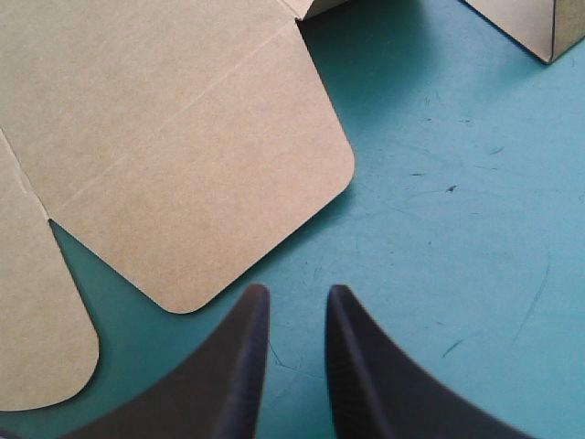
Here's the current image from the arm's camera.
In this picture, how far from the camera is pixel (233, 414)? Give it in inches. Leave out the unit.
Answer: 2.5
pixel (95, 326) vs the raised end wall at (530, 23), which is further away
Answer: raised end wall at (530, 23)
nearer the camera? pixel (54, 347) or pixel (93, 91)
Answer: pixel (54, 347)
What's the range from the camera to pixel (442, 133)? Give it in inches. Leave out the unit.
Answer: 9.7
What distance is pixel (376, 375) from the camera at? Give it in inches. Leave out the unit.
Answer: 3.1
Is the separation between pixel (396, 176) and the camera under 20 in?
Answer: Yes.
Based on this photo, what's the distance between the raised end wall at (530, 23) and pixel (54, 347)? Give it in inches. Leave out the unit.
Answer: 12.3
